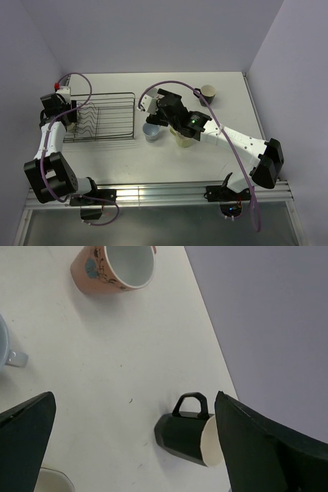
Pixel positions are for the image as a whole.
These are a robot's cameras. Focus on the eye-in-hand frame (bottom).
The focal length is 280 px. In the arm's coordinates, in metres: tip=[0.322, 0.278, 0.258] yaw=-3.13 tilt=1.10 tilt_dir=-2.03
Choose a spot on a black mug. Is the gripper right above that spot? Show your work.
Black mug: pixel (185, 437)
Where the gripper would land: (1, 386)
Offset right in the image ~ 0.250 m
Offset up in the image ~ -0.084 m
Image right, in the arm's axes = (cos(yaw), sin(yaw)) = (cos(-3.13), sin(-3.13)) = (-1.000, -0.012)
Image up, in the arm's axes = (-sin(yaw), cos(yaw)) = (0.012, -1.000)
Move = offset right * image right + offset up * image up = 0.250 * (-1.000, -0.012) + (-0.084) * (0.012, -1.000) = (-0.251, 0.081) m
New position = tip + move = (0.322, 0.278) + (-0.251, 0.081) = (0.071, 0.359) m
Length of the move = sqrt((-0.251)**2 + 0.081**2) = 0.264 m
Lined up (within 0.02 m)? 0.264 >= 0.02, so no
